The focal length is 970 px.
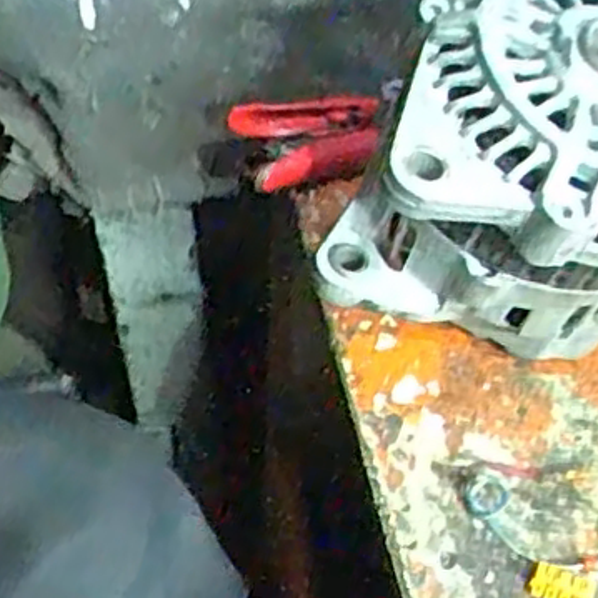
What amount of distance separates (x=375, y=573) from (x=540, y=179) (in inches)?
19.19

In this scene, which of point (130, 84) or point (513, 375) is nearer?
point (513, 375)

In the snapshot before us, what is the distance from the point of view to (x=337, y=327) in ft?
1.485

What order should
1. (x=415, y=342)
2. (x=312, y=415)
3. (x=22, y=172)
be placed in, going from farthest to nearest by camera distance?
(x=312, y=415) → (x=22, y=172) → (x=415, y=342)

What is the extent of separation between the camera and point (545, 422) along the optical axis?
421mm

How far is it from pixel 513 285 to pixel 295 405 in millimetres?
363

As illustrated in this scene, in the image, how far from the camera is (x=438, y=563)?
0.375 m

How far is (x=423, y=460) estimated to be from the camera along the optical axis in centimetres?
40.9

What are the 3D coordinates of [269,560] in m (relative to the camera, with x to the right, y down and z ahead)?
(-0.024, 0.214, 0.778)

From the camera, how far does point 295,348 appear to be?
27.38 inches

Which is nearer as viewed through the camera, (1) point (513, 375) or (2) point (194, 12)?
(1) point (513, 375)

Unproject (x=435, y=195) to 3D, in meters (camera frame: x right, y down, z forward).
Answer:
(0.048, -0.036, 0.345)

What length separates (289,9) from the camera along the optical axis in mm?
537

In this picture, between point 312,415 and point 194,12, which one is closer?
point 194,12

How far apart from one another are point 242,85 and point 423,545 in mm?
285

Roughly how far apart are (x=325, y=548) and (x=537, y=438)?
389mm

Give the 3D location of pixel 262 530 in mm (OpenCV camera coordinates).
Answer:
(-30, 189, 777)

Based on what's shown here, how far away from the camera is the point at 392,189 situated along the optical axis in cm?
34.3

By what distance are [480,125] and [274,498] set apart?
477mm

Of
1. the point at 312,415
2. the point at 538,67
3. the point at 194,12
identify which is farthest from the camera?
the point at 312,415

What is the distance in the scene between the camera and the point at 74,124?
54.8 cm

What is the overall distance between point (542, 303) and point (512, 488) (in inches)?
3.03

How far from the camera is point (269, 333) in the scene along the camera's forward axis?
69.3 centimetres
